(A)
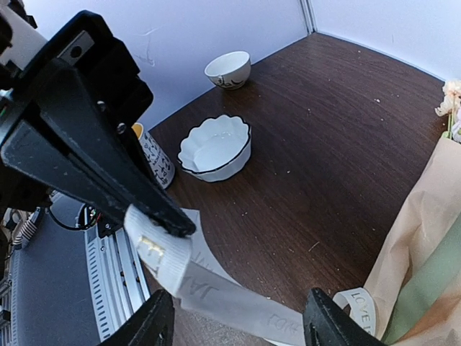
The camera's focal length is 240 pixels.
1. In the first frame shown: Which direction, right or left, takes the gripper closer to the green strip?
right
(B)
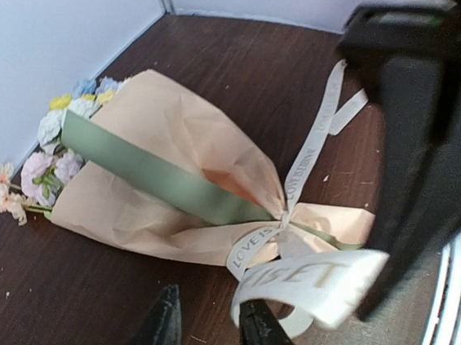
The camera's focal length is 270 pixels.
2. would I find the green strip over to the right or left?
left
